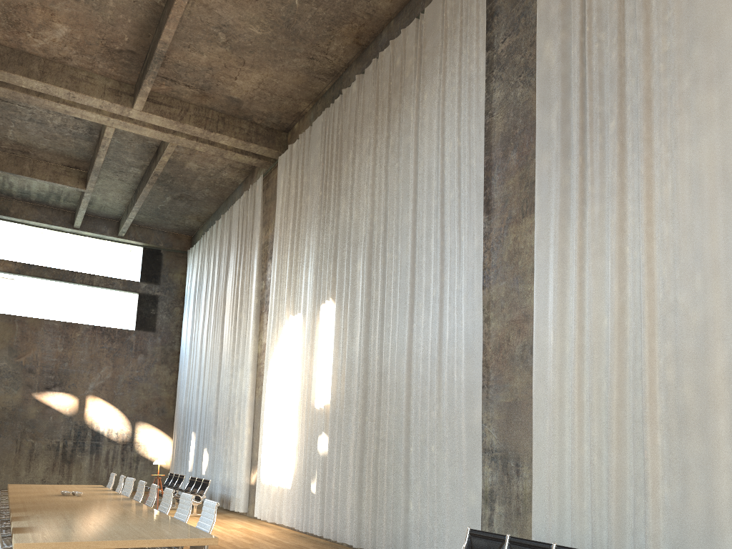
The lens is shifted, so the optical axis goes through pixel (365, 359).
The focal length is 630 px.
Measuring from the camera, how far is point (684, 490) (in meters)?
5.37

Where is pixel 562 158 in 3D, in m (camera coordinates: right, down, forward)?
(2.21, -2.26, 7.07)

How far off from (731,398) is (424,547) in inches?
182

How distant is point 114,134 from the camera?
1597 centimetres

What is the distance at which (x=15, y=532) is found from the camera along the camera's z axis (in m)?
5.36

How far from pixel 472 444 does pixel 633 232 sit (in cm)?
317

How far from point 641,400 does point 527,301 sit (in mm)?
2087

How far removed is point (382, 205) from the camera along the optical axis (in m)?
10.6

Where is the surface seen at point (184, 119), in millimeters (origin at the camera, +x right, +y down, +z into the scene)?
(-4121, -5468, 14288)

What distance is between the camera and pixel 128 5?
1129 cm

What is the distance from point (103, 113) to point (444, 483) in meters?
11.5

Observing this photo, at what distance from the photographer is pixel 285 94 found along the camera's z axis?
1387cm

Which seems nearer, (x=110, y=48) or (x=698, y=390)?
(x=698, y=390)

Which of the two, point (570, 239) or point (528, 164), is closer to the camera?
point (570, 239)

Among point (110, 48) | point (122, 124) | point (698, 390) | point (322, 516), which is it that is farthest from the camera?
point (122, 124)

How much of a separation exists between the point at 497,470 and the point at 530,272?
7.97ft

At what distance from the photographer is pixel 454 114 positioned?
8992mm

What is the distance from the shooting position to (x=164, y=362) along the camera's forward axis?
74.6ft

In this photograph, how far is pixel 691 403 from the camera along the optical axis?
540cm

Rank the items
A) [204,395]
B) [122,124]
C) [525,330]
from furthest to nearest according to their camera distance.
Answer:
1. [204,395]
2. [122,124]
3. [525,330]

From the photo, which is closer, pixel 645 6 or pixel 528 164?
pixel 645 6

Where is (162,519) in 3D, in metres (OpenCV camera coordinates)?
(-2.22, 1.74, 6.84)

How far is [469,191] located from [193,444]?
1360 cm
